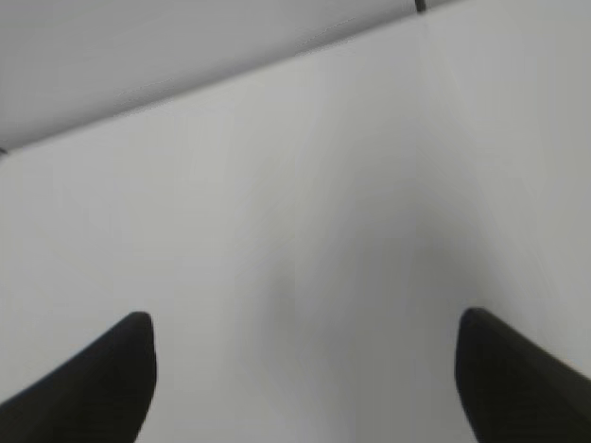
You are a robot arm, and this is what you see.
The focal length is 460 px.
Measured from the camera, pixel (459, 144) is 280 millimeters away.
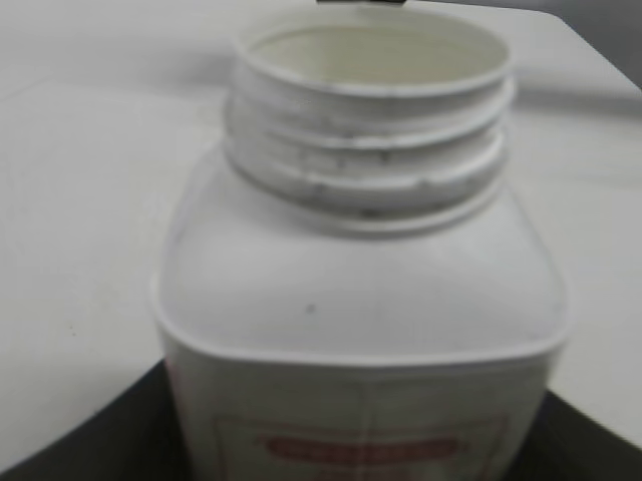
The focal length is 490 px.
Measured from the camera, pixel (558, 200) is 262 millimeters away.
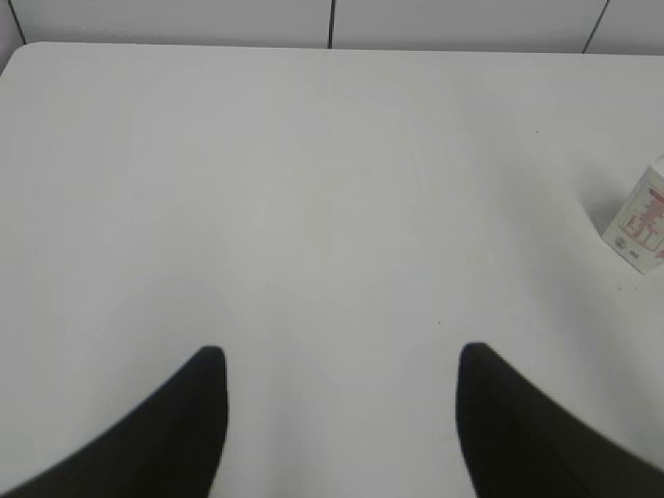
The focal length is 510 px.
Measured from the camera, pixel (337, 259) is 457 millimeters away.
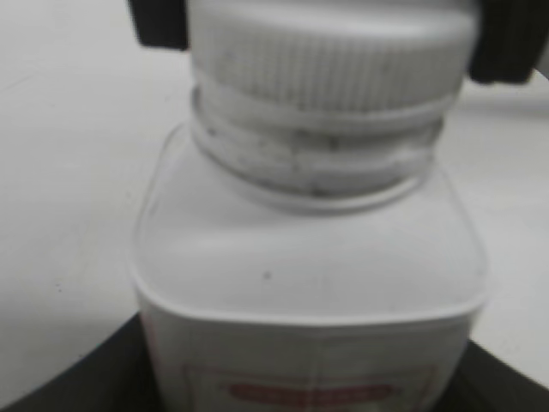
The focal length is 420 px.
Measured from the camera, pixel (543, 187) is 253 millimeters away.
